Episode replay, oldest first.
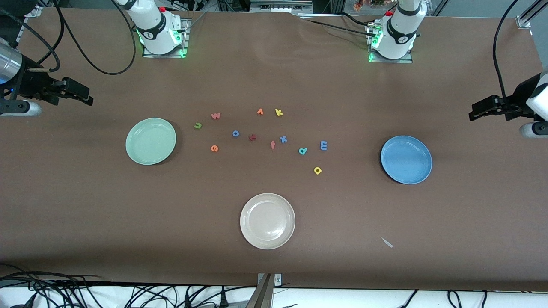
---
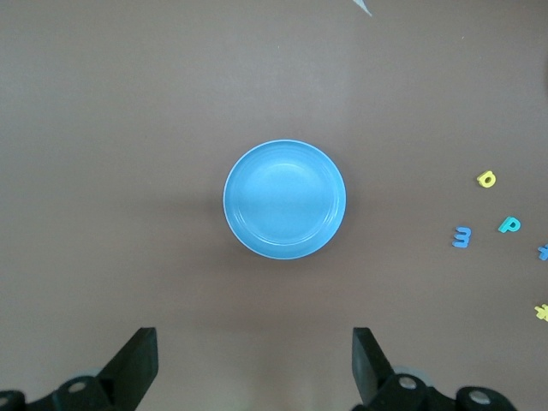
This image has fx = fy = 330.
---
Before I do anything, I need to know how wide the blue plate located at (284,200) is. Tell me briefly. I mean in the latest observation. The blue plate located at (284,200) measures 0.198 m across.
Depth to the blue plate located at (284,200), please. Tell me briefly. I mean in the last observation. The z-distance from the camera to the blue plate located at (284,200) is 0.550 m.
